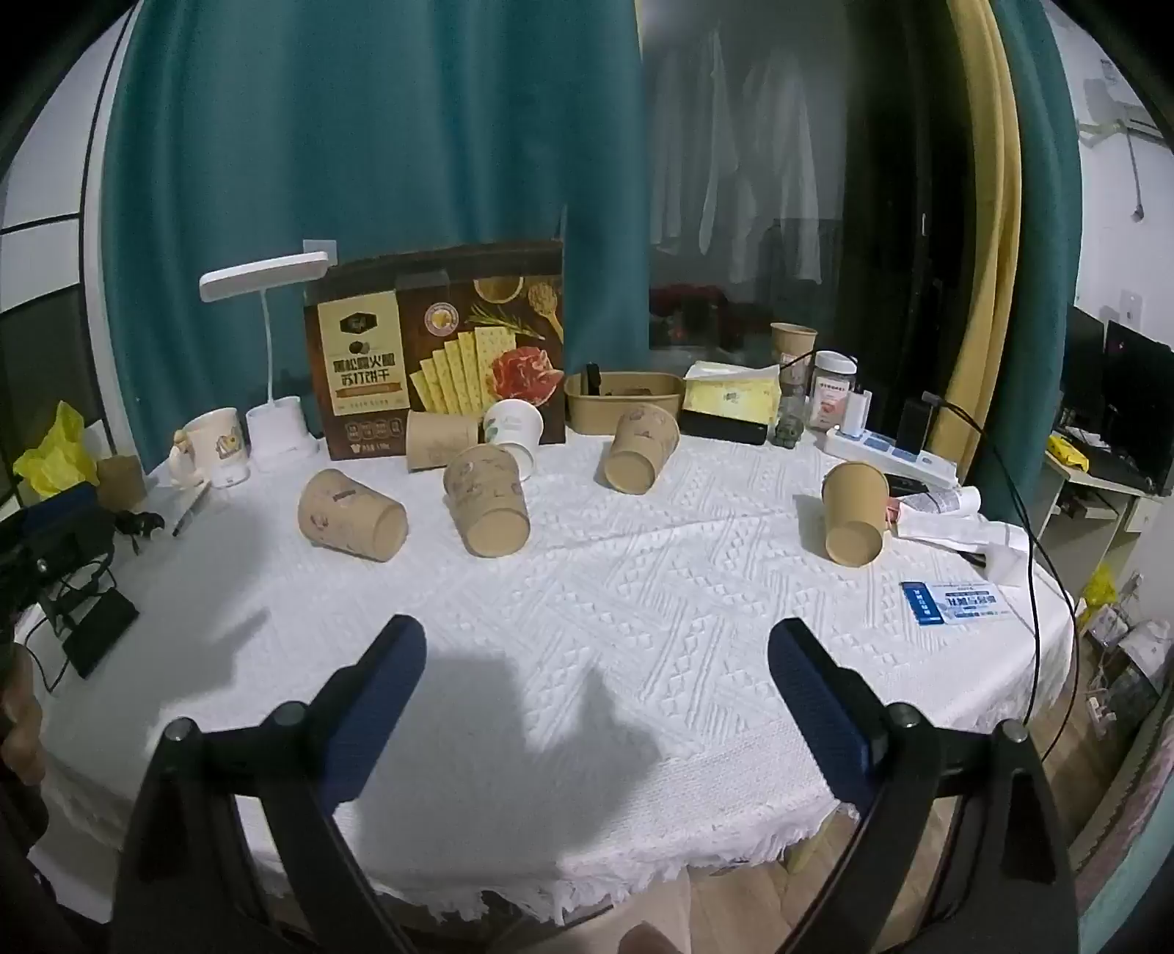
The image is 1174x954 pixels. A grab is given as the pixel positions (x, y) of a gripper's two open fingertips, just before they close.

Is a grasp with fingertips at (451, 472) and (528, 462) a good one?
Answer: No

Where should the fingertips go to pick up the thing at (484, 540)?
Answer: [[442, 506], [533, 492]]

